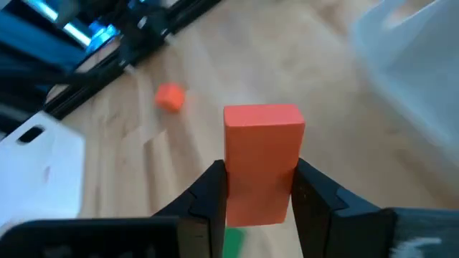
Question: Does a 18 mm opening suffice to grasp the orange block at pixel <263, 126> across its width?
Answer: no

